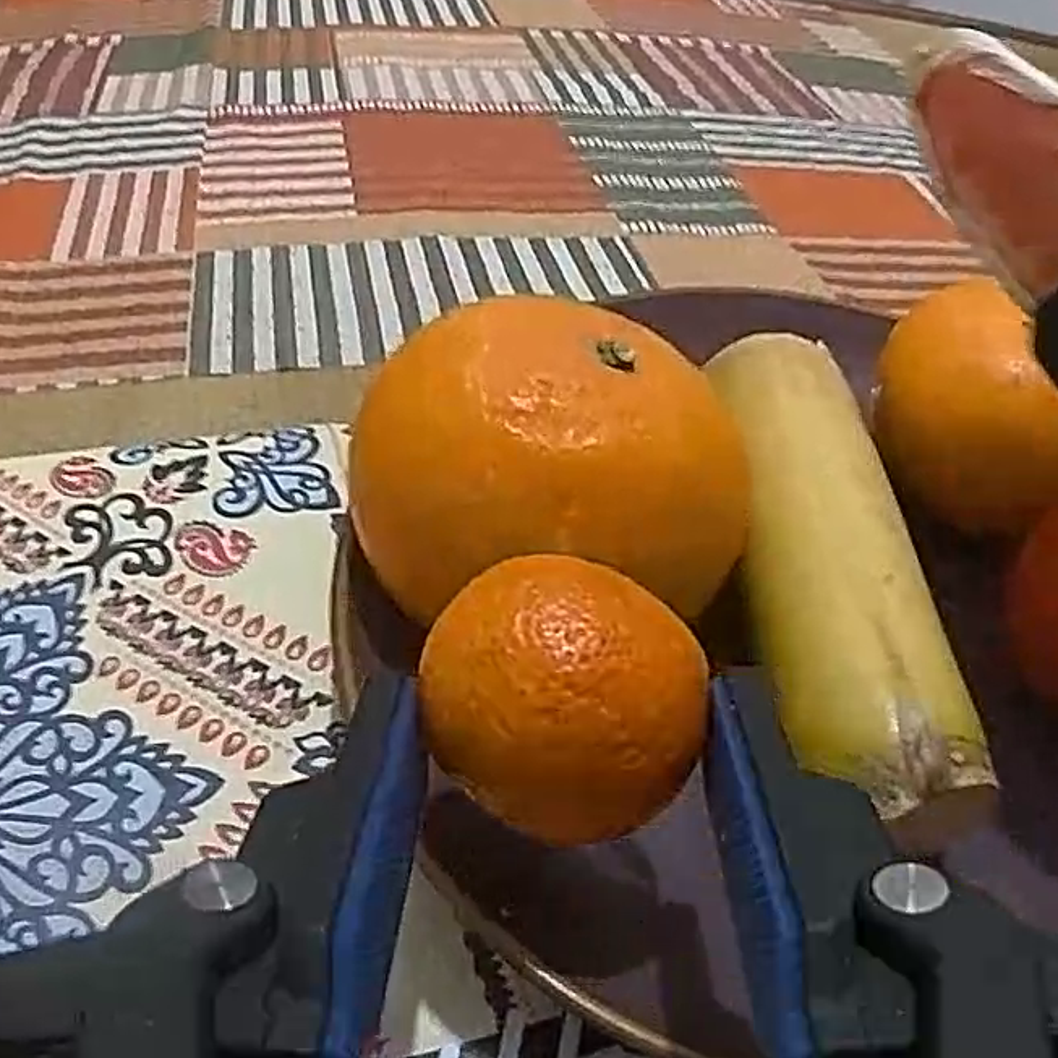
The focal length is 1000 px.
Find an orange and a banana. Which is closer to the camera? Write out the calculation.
Orange: at (564, 686), depth ≈ 10.7 cm
Banana: at (843, 619), depth ≈ 14.9 cm
Comparison: 10.7 < 14.9
Closer to the camera: orange
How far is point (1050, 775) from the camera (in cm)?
16.9
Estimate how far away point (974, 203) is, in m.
0.157
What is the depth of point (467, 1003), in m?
0.137
